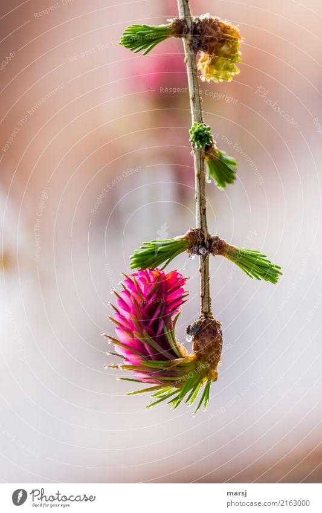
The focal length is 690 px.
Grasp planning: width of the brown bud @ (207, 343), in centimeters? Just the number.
0.5
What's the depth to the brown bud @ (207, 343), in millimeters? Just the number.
120
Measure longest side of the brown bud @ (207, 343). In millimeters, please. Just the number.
11
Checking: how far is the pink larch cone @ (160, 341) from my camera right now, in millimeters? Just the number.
120
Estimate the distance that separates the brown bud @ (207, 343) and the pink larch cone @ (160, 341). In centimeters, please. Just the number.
0.8
